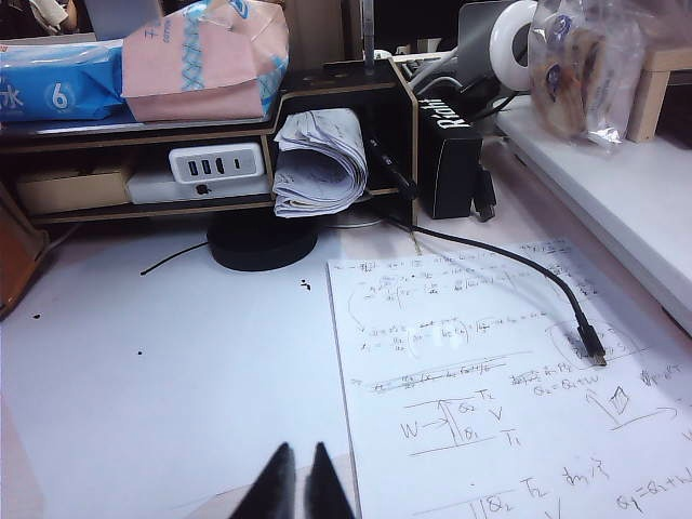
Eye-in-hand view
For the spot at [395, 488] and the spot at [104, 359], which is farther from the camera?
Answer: spot at [104, 359]
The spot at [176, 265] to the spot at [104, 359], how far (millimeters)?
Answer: 120
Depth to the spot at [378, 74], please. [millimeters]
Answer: 522
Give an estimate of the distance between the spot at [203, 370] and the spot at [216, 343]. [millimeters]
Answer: 26
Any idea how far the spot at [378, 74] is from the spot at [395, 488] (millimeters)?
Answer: 415
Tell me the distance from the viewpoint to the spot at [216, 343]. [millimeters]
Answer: 345
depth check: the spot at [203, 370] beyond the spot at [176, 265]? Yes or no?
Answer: No.
